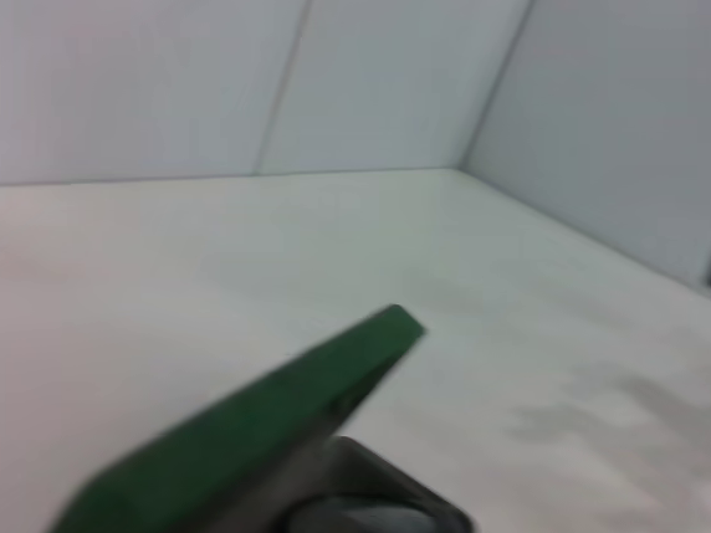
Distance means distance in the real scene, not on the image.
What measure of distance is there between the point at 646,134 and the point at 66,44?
614mm

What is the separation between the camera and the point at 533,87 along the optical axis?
0.866m

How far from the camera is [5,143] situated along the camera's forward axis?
406 mm

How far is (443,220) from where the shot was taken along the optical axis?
70.7 centimetres

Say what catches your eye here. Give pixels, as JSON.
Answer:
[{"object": "green lid", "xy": [259, 424]}]

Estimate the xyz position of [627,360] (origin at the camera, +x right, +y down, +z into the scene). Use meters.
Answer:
(0.196, 0.068, 0.548)

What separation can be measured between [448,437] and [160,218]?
23.0cm

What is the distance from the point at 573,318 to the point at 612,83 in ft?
1.144

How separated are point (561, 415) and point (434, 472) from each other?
0.126m

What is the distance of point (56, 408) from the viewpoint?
11.31 inches

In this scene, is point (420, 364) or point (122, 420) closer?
point (122, 420)

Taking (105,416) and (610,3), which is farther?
(610,3)

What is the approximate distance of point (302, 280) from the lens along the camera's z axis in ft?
1.549

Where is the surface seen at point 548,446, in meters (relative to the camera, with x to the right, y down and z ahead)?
(0.100, 0.093, 0.394)

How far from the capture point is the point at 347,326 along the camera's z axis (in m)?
0.436

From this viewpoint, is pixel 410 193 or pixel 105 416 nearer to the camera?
pixel 105 416

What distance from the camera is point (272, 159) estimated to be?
60.9cm

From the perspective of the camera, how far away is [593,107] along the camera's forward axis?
32.79 inches
